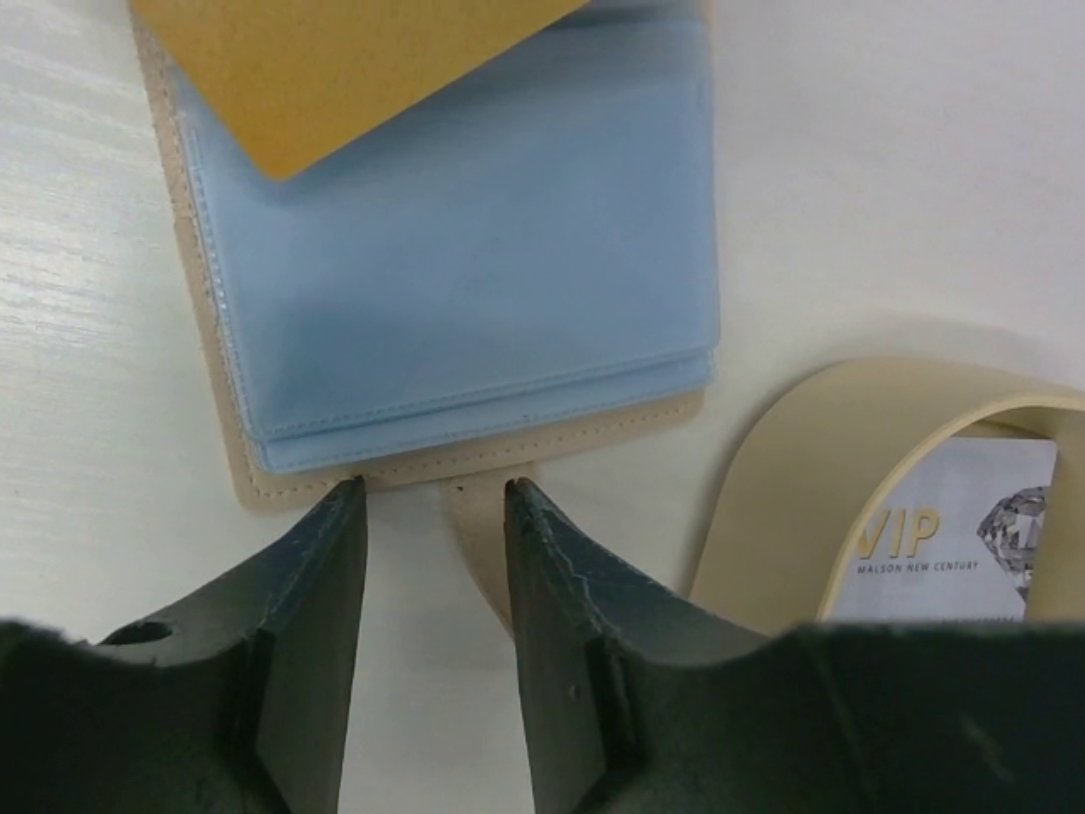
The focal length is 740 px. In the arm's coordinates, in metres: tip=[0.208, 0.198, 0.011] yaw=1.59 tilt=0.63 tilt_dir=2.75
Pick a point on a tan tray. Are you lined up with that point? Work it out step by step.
Tan tray: at (785, 433)
Going straight down, the gripper lands at: (426, 482)
Gap right in the picture ~ 0.077 m
Gap up in the picture ~ 0.009 m
Picture right, in the arm's axes = (cos(yaw), sin(yaw)) = (cos(1.59), sin(1.59)) = (-0.019, 1.000)
Picture up, in the arm's axes = (-sin(yaw), cos(yaw)) = (-1.000, -0.019)
Move = gap right * picture right + gap up * picture up = 0.077 * (-0.019, 1.000) + 0.009 * (-1.000, -0.019) = (-0.010, 0.077) m
Goal = tip + move = (0.208, 0.198) + (-0.010, 0.077) = (0.198, 0.275) m
Length of the move = sqrt((-0.010)**2 + 0.077**2) = 0.078 m
Lined up (within 0.02 m)? 0.078 >= 0.02, so no
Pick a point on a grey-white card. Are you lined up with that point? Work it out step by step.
Grey-white card: at (940, 543)
Going straight down, the gripper lands at: (426, 482)
Gap right in the picture ~ 0.125 m
Gap up in the picture ~ -0.023 m
Picture right, in the arm's axes = (cos(yaw), sin(yaw)) = (cos(1.59), sin(1.59)) = (-0.019, 1.000)
Picture up, in the arm's axes = (-sin(yaw), cos(yaw)) = (-1.000, -0.019)
Move = gap right * picture right + gap up * picture up = 0.125 * (-0.019, 1.000) + (-0.023) * (-1.000, -0.019) = (0.021, 0.125) m
Goal = tip + move = (0.208, 0.198) + (0.021, 0.125) = (0.229, 0.323) m
Length of the move = sqrt(0.021**2 + 0.125**2) = 0.127 m
Lined up (within 0.02 m)? 0.127 >= 0.02, so no
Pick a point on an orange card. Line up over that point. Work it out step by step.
Orange card: at (319, 58)
Going straight down, the gripper lands at: (426, 482)
Gap right in the picture ~ -0.020 m
Gap up in the picture ~ 0.078 m
Picture right, in the arm's axes = (cos(yaw), sin(yaw)) = (cos(1.59), sin(1.59)) = (-0.019, 1.000)
Picture up, in the arm's axes = (-sin(yaw), cos(yaw)) = (-1.000, -0.019)
Move = gap right * picture right + gap up * picture up = -0.020 * (-0.019, 1.000) + 0.078 * (-1.000, -0.019) = (-0.078, -0.021) m
Goal = tip + move = (0.208, 0.198) + (-0.078, -0.021) = (0.130, 0.177) m
Length of the move = sqrt((-0.078)**2 + (-0.021)**2) = 0.081 m
Lined up to begin with (within 0.02 m)? 0.081 >= 0.02, so no
